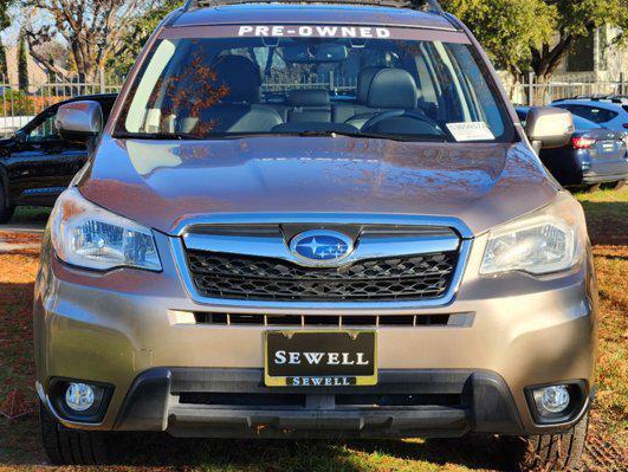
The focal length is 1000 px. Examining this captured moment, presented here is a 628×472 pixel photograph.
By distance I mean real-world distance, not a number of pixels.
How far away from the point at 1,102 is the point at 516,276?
18385mm

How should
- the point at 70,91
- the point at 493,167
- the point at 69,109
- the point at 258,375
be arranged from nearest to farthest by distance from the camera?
the point at 258,375, the point at 493,167, the point at 69,109, the point at 70,91

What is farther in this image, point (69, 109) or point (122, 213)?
point (69, 109)

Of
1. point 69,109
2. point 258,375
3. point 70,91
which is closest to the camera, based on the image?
point 258,375

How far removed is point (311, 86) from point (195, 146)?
989 mm

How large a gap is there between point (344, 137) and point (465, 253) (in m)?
1.11

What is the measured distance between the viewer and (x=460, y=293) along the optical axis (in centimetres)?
315

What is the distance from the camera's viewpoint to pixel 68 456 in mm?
3730

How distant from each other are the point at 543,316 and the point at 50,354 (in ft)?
5.26

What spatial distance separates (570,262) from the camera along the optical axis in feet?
11.0

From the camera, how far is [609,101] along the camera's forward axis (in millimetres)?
18860

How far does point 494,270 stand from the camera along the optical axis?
3.21 meters

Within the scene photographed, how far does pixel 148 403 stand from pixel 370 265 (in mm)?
828

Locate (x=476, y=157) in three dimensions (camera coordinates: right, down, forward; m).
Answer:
(0.63, -0.30, 3.87)

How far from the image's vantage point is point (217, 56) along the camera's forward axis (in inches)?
186

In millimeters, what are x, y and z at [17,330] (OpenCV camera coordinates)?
(-1839, 586, 6234)

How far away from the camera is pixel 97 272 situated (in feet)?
10.7

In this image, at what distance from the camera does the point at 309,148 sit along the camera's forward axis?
12.7 ft

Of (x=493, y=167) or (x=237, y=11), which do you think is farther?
(x=237, y=11)

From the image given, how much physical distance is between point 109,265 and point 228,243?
0.41 m

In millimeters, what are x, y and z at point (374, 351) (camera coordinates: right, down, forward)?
(188, 360, 3105)

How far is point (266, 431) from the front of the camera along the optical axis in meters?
3.26
